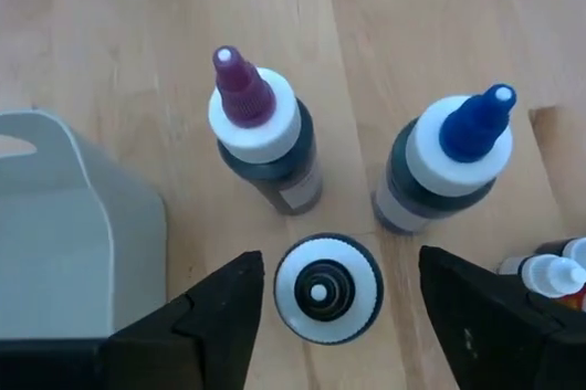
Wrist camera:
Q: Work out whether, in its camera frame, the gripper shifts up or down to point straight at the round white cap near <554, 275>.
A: down
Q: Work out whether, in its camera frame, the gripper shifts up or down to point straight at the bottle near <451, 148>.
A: up
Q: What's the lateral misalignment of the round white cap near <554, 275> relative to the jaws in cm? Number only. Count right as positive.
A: 8.7
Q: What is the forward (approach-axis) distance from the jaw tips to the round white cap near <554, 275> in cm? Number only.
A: 2.4
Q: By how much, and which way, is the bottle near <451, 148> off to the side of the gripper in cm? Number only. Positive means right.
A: 2.7
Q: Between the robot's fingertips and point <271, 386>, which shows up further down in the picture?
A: point <271, 386>
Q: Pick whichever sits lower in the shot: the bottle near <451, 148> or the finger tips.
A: the finger tips
